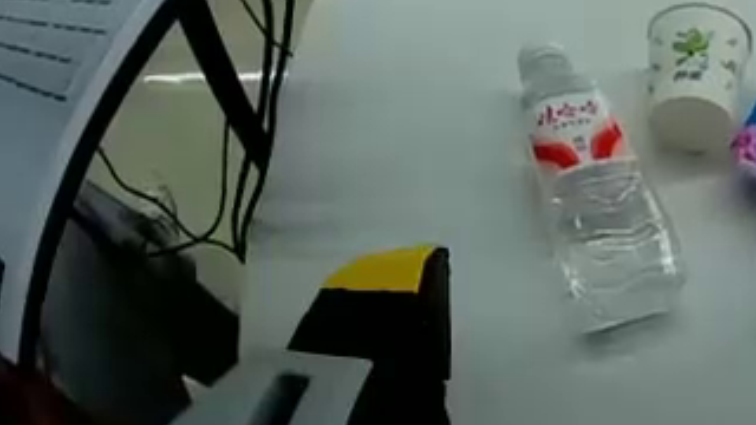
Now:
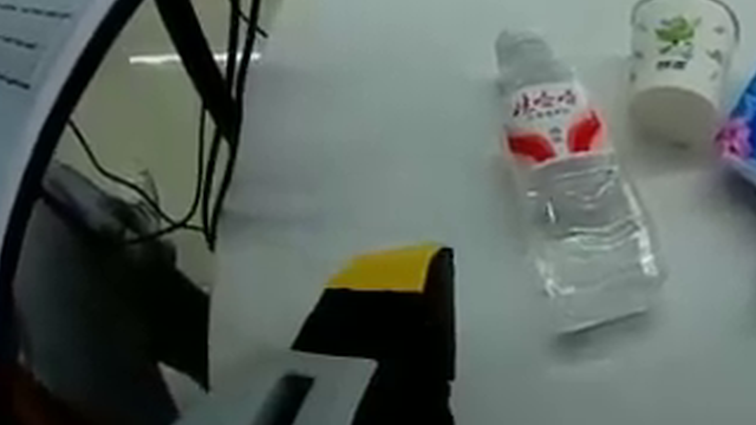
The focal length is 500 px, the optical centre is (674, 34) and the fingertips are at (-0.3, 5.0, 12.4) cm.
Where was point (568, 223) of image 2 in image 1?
[592, 226]
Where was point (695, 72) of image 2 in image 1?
[711, 82]
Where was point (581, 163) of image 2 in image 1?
[604, 169]
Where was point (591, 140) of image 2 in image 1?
[613, 148]
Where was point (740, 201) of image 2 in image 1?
out of view
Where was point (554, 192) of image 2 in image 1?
[577, 197]
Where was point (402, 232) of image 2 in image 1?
[407, 235]
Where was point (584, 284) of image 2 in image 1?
[608, 285]
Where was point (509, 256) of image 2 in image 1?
[535, 259]
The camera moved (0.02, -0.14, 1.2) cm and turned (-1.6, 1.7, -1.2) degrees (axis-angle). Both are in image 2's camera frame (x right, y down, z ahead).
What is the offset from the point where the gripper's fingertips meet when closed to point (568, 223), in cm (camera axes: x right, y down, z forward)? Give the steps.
Same point in image 1: (592, 226)
Lens distortion: small
Without the rotation = (592, 226) rotated by (1.6, -1.7, 1.2) degrees = (574, 209)
Disparity in y = 209 − 223 = -14 px
Pixels from centre = 209 − 34 = 175 px
Depth = (focal length × move down − pixels from centre × move ahead) ÷ disparity = (500 × (-0.14) − 175 × 1.2) ÷ (-14) = (-70 − 210) ÷ (-14) = -280 ÷ (-14) = 20.0 cm
Right of the camera ≈ -4.6 cm
Down from the camera ≈ 8.1 cm
From the fingertips = (right, down, depth) − fingertips = (-4.6, 8.1, 20.0) − (-0.3, 5.0, 12.4) = (-4.3, 3.1, 7.6) cm
Between the fingers? no
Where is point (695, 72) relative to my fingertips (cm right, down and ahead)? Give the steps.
Same point in image 1: (711, 82)
Lens distortion: small
Without the rotation = (711, 82) rotated by (1.6, -1.7, 1.2) degrees = (695, 68)
Disparity in y = 68 − 72 = -4 px, too small to triangulate
Depth ≈ 28.0 cm
Right of the camera = (x − centre x) × depth ÷ focal length = (695 − 674) × 28.0 ÷ 500 = 1.2 cm
Down from the camera = (y − centre y) × depth ÷ focal length = (72 − 34) × 28.0 ÷ 500 = 2.1 cm
From the fingertips = (right, down, depth) − fingertips = (1.2, 2.1, 28.0) − (-0.3, 5.0, 12.4) = (1.5, -2.9, 15.6) cm
Between the fingers? no
